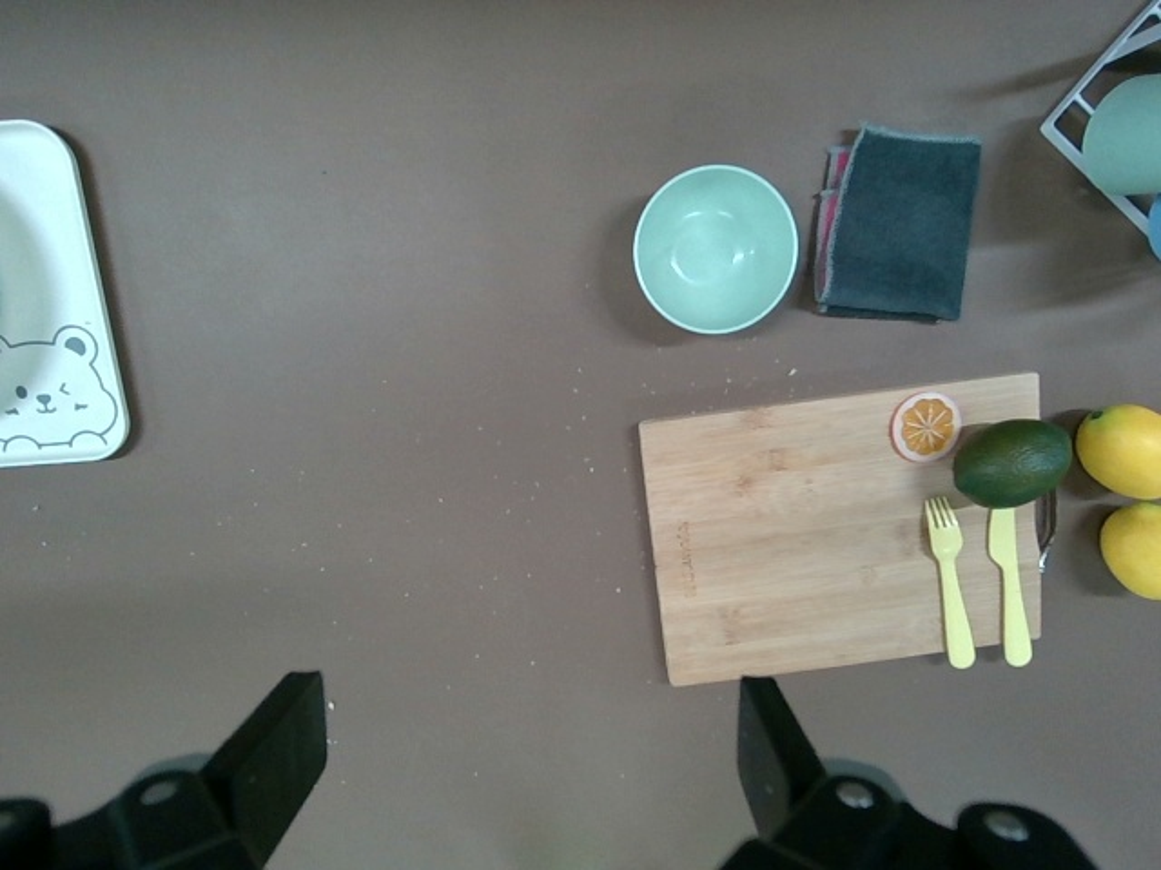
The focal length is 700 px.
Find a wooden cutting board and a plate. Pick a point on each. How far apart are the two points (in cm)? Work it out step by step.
Wooden cutting board: pixel (791, 557), depth ≈ 59.5 cm
Plate: pixel (62, 394), depth ≈ 58.3 cm
Difference across the image ≈ 62.9 cm
Depth difference = 59.5 − 58.3 = 1.2 cm
Total distance = √(difference across the image² + depth difference²) = √(62.9² + 1.2²) = 62.9 cm
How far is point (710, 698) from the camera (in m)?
0.64
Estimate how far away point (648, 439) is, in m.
0.58
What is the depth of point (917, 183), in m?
0.53
